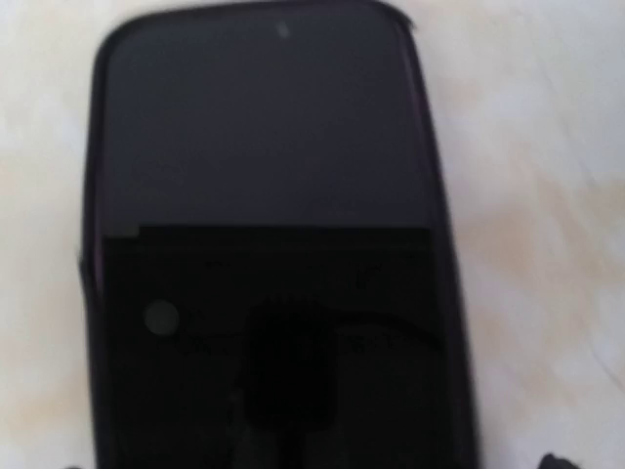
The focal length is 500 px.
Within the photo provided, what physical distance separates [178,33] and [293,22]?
2.9 cm

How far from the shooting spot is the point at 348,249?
0.105m

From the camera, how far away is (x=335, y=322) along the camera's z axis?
0.334ft

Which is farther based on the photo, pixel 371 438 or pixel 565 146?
pixel 565 146

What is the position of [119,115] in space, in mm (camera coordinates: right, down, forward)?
(-45, -28, 112)

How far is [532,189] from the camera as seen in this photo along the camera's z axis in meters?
0.119

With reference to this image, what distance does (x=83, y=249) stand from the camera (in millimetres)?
110

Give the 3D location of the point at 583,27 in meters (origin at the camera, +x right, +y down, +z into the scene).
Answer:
(0.083, -0.062, 0.132)

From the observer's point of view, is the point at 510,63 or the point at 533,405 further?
the point at 510,63

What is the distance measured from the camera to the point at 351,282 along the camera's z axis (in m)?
0.104

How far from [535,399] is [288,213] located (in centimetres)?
7.2

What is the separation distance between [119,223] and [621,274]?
0.404ft

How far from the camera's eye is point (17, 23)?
12.3cm

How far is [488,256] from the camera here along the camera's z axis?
11.4 centimetres

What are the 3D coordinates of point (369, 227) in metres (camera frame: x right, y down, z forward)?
(0.013, -0.002, 0.106)

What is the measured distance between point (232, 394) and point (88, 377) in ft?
0.112

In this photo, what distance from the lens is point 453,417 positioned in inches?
3.89

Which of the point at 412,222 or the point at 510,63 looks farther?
the point at 510,63

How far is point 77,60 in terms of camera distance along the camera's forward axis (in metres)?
0.121

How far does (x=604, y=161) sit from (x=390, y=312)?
0.246ft

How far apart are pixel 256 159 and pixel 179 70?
0.030 meters
